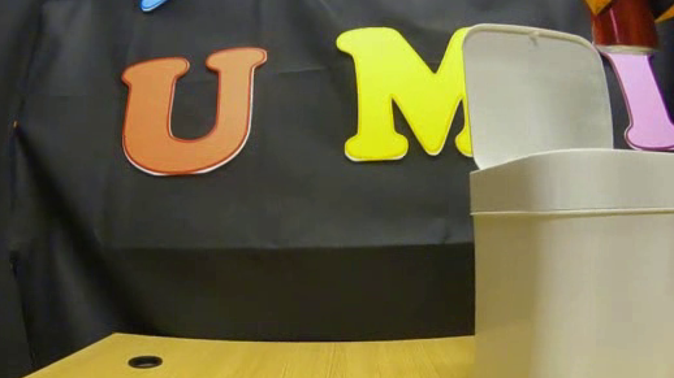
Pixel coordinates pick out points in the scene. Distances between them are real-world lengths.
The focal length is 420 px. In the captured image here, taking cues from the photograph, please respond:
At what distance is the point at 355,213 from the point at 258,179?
179 millimetres

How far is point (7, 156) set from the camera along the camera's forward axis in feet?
2.139

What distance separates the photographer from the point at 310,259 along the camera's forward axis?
663 millimetres

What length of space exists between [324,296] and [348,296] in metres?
0.039

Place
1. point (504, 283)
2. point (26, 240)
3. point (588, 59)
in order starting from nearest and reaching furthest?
point (504, 283) → point (588, 59) → point (26, 240)

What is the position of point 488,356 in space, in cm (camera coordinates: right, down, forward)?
(14.4, 16.9, 33.5)

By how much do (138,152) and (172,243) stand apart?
0.210 meters

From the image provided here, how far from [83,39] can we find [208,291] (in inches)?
26.87

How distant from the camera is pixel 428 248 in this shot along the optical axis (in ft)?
2.153

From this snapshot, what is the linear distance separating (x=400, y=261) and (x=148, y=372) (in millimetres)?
432

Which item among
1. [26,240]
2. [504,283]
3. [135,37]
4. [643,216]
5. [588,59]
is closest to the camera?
[643,216]

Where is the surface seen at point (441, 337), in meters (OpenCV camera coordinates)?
(0.186, 0.283, 0.657)

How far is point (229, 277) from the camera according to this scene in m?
0.669

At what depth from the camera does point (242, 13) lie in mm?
773

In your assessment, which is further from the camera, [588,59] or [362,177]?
[362,177]

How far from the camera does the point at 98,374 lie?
45.2cm

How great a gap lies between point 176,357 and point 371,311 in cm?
32.9

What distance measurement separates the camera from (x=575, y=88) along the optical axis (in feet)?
1.326

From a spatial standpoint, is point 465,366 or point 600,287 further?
point 465,366

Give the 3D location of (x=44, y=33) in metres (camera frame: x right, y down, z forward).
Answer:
(-0.651, -0.442, 0.726)

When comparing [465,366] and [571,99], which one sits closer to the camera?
[571,99]

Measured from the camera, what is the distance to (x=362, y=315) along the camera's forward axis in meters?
0.660

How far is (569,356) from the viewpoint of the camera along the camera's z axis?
0.219 m
